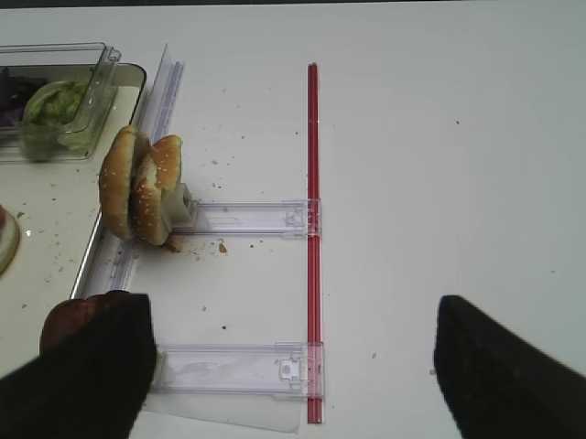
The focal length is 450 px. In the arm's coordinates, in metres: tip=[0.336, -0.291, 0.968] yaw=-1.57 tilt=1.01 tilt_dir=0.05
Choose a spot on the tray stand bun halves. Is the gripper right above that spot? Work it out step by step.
Tray stand bun halves: at (140, 187)
Spot straight below the gripper: below the picture
Gap right in the picture ≈ -0.125 m
Gap up in the picture ≈ 0.164 m
Picture right, in the arm's axes = (cos(yaw), sin(yaw)) = (cos(-1.57), sin(-1.57)) = (0.001, -1.000)
Picture up, in the arm's axes = (-sin(yaw), cos(yaw)) = (1.000, 0.001)
Move = gap right · picture right + gap up · picture up = -0.125 · (0.001, -1.000) + 0.164 · (1.000, 0.001) = (0.164, 0.125) m
Goal = tip + move = (0.336, -0.291) + (0.164, 0.125) = (0.500, -0.166) m
Length of the move = √(0.164² + 0.125²) = 0.206 m
Lined up (within 0.02 m)? 0.206 ≥ 0.02, so no
